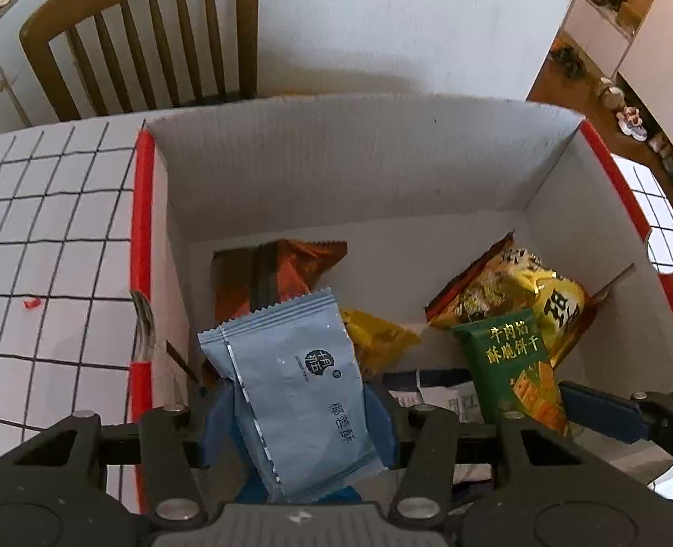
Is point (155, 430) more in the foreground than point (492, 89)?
yes
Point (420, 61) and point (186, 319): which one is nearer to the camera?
point (186, 319)
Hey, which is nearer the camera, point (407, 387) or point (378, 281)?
point (407, 387)
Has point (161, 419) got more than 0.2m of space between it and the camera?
no
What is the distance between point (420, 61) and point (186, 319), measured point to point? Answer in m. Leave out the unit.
1.017
